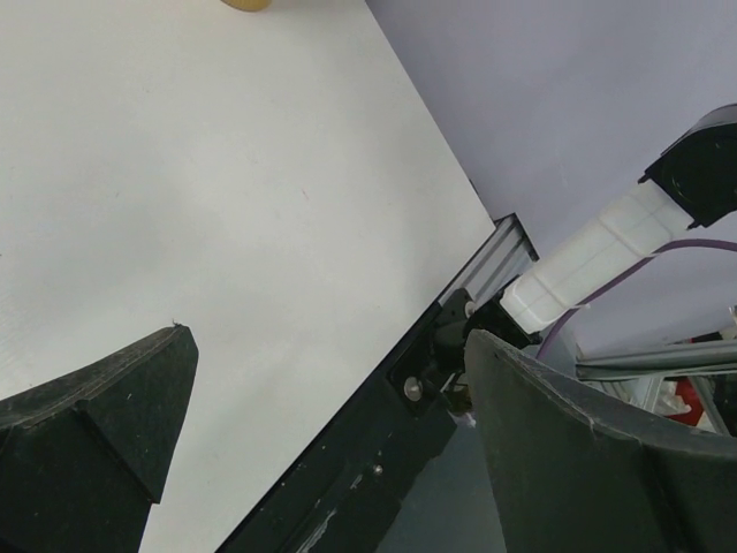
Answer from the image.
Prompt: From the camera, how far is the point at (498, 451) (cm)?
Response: approx. 12cm

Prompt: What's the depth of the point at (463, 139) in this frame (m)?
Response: approx. 0.82m

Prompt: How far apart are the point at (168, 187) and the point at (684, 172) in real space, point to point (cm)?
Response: approx. 44cm

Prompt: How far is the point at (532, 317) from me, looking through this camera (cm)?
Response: approx. 55cm

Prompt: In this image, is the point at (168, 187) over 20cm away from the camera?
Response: yes

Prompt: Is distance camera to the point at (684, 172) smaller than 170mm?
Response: no

